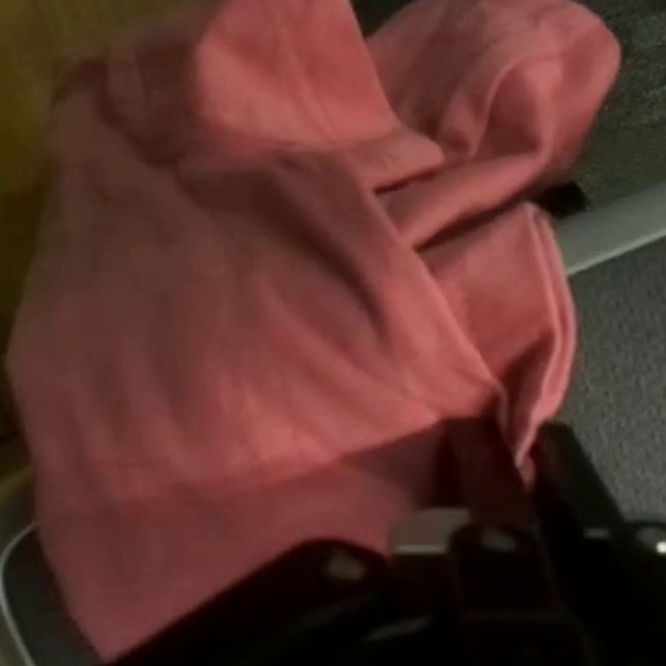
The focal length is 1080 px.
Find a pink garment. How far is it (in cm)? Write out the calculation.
Location: (298, 299)
Endpoints: (40, 519), (565, 0)
Apparent size = √((565 − 40)² + (519 − 0)²) = 738 px
True size ≈ 12.2 cm
Depth = focal length × true size ÷ apparent size = 1080 × 12.2 ÷ 738 = 17.9 cm
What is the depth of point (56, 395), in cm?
18.0
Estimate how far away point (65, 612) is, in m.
0.20
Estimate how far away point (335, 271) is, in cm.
16.4
